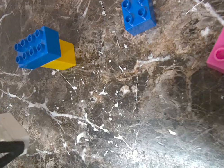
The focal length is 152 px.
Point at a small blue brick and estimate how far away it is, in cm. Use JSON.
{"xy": [138, 11], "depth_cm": 16.2}
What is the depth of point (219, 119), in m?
0.151
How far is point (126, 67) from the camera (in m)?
0.197
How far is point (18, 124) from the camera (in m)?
0.229
